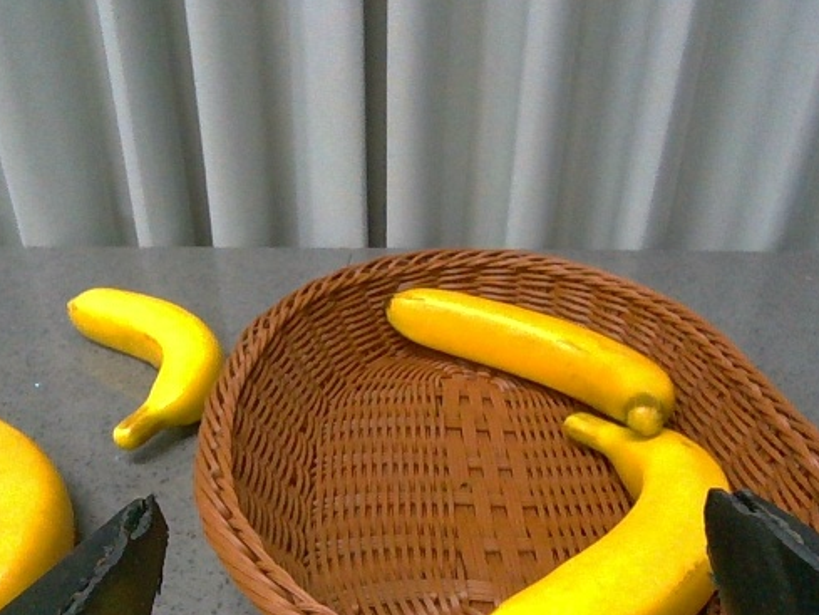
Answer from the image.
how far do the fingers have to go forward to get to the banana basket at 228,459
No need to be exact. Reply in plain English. About 5 inches.
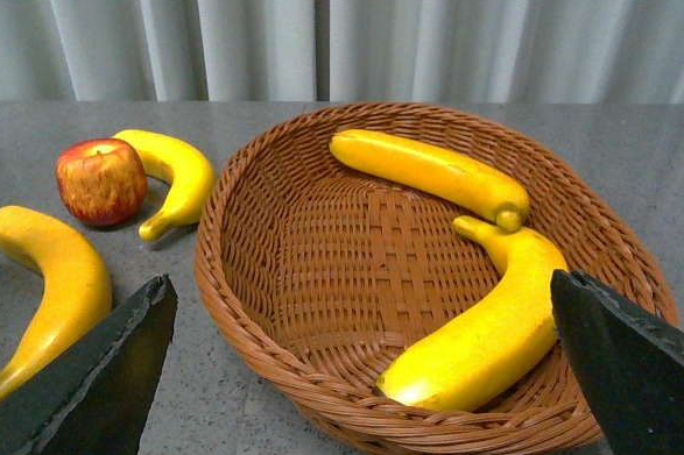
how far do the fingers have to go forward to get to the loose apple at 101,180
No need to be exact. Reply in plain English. About 9 inches.
